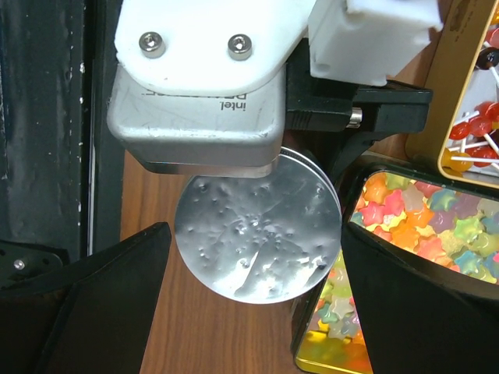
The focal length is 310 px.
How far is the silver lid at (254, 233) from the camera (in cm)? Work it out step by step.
Actual size ≈ 8.4 cm
Edge pixels: (182, 257), (339, 206)
Apparent size = √((339 - 182)² + (257 - 206)²) = 165 px
Distance from the camera = focal length × actual size / apparent size = 310 × 8.4 / 165 = 15.8 cm
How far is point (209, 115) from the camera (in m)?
0.068
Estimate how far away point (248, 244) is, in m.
0.155
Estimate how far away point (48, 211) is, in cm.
26.3
